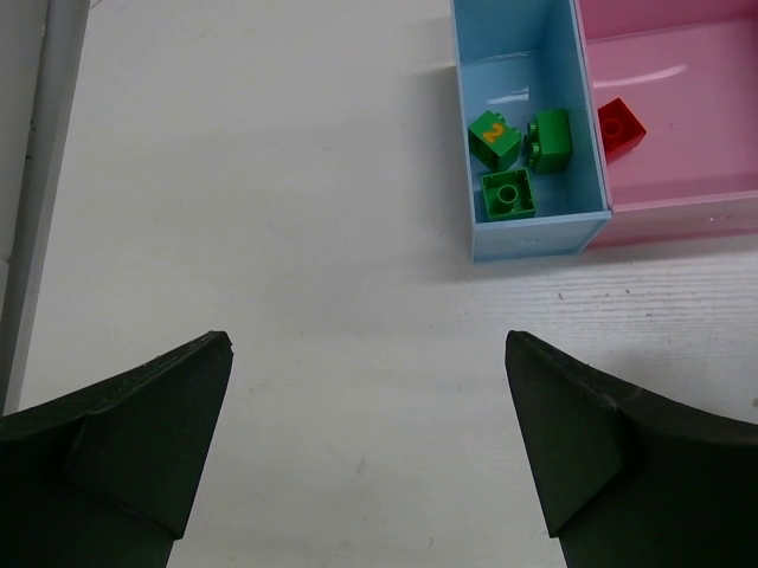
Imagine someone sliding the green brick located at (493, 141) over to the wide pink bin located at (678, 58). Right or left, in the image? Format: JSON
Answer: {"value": "right"}
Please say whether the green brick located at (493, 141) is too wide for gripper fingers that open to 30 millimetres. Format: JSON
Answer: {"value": true}
